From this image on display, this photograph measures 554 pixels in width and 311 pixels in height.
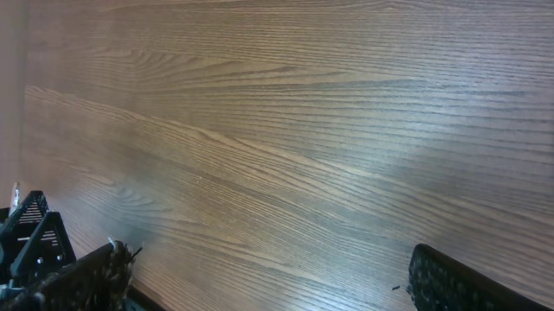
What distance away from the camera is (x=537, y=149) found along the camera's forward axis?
10.90 inches

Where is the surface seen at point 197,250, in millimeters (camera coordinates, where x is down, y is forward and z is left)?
(174, 501, 137)

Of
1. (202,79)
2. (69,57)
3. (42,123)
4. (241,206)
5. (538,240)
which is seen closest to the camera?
(538,240)

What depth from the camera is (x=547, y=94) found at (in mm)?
272

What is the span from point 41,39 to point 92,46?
247mm

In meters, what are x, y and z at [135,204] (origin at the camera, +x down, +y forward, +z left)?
(0.105, 0.581, 0.289)

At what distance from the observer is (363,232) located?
361mm

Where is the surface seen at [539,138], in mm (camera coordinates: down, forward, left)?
(-15, 276, -262)

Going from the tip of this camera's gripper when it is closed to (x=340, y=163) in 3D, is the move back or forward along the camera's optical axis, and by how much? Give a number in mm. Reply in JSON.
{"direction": "forward", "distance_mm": 278}

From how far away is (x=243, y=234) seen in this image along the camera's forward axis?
45.2 centimetres

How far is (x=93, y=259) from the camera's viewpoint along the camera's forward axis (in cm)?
7.7

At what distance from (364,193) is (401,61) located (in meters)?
0.166

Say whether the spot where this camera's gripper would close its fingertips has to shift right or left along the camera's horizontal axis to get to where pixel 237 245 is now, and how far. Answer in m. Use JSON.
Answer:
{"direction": "left", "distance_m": 0.060}

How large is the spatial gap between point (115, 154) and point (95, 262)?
24.03 inches

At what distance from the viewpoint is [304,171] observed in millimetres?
398

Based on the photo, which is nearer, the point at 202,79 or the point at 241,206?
the point at 241,206

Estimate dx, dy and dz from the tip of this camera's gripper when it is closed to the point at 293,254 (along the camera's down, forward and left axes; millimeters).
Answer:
(113, 316, -27)

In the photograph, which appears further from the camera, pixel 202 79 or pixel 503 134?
pixel 202 79

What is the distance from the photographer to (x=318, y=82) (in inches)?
15.05

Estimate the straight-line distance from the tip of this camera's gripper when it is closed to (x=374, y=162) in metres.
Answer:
0.287

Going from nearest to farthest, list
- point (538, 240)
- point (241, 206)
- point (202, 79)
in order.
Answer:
point (538, 240)
point (241, 206)
point (202, 79)

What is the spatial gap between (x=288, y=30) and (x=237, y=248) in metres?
0.346

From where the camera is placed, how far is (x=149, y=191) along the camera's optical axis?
0.557 m

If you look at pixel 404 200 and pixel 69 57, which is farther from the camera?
pixel 69 57

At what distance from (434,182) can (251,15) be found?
34.8 centimetres

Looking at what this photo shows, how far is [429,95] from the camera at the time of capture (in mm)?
320

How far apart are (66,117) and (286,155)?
622mm
